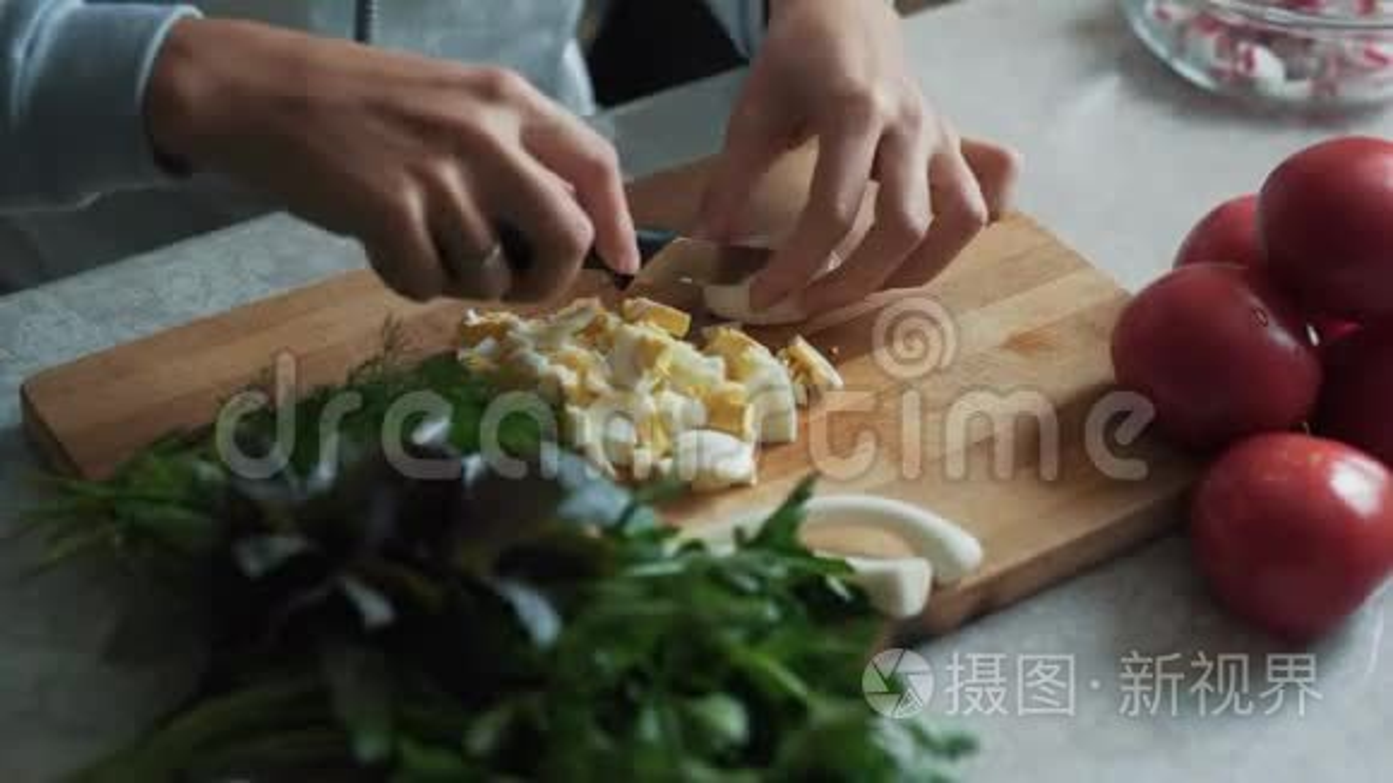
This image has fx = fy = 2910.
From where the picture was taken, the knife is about 1046 mm away.
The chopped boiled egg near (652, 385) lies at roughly 956 mm from the camera.
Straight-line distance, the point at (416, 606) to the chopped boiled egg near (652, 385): 166 mm.
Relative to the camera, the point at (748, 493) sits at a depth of 952 mm.
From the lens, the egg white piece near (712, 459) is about 940 mm away.
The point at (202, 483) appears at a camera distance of 863 mm.
